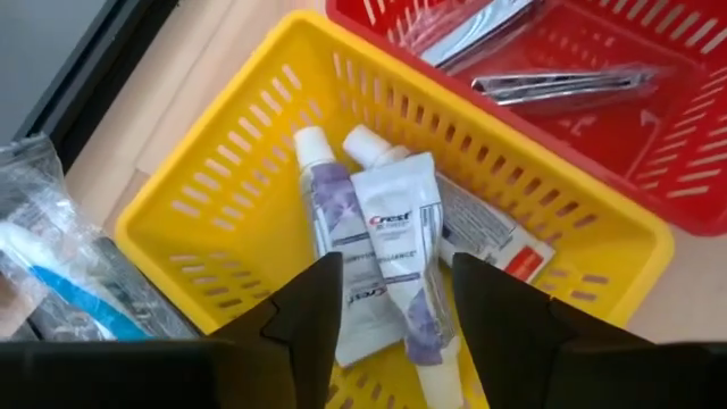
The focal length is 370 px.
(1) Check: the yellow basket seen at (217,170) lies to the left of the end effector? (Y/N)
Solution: Y
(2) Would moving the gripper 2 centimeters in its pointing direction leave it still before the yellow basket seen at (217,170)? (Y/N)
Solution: Y
